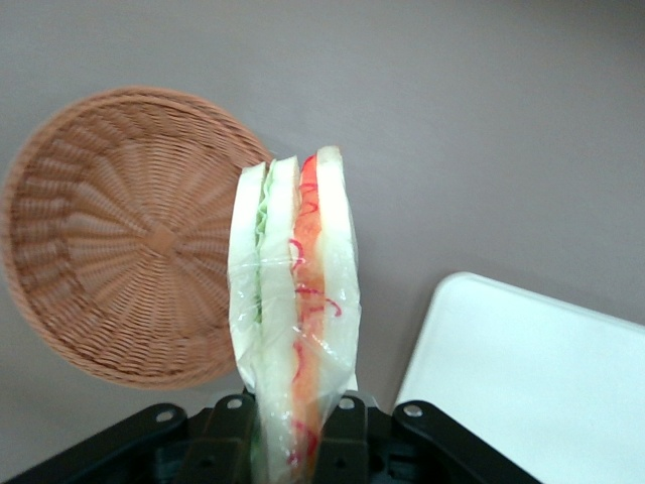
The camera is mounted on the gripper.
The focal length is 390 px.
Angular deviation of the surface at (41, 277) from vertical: 30 deg
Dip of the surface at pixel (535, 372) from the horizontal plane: 1 deg
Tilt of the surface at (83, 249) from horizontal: 2 deg
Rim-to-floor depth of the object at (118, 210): 4 cm
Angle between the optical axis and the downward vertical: 6 deg
